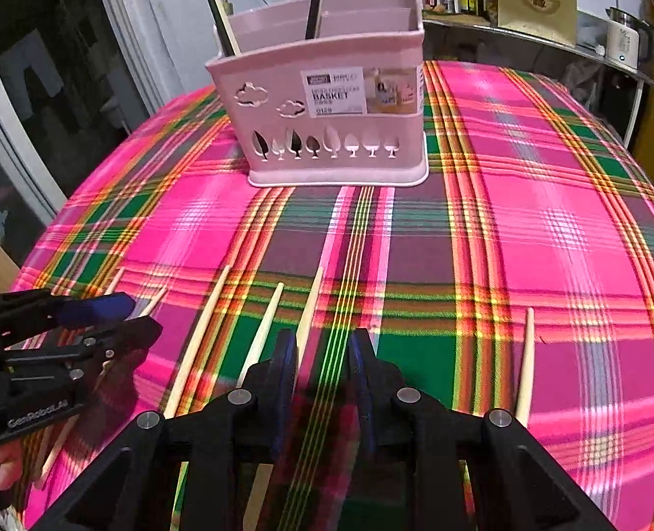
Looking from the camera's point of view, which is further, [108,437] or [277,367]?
[108,437]

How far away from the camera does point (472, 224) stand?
0.561ft

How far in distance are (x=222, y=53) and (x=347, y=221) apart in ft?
0.524

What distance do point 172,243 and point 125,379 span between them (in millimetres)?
109

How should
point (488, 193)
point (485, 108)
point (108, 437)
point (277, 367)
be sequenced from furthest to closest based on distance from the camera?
point (485, 108) → point (488, 193) → point (108, 437) → point (277, 367)

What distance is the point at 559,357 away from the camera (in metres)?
0.111

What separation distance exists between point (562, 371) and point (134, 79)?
1489 millimetres

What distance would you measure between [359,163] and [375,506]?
20.4 centimetres

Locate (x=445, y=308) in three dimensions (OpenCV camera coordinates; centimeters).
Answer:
(5.8, 2.1, 14.1)

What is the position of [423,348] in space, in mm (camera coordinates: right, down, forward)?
(45, 38, 131)

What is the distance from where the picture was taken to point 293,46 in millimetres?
141

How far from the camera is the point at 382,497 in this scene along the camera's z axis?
0.308 ft

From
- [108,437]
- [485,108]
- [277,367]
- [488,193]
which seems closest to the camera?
[277,367]

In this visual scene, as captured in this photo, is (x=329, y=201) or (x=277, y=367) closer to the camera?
(x=277, y=367)

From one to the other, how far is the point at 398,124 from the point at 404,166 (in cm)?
3.4

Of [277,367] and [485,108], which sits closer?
[277,367]

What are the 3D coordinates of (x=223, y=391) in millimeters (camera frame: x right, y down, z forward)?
(-51, 62, 134)

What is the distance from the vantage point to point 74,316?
0.139m

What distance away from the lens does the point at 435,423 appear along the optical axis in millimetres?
69

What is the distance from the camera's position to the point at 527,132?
0.234 metres

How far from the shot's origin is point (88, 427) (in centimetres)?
12.4

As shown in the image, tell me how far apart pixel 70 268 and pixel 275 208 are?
0.229 meters

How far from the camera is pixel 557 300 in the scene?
128mm
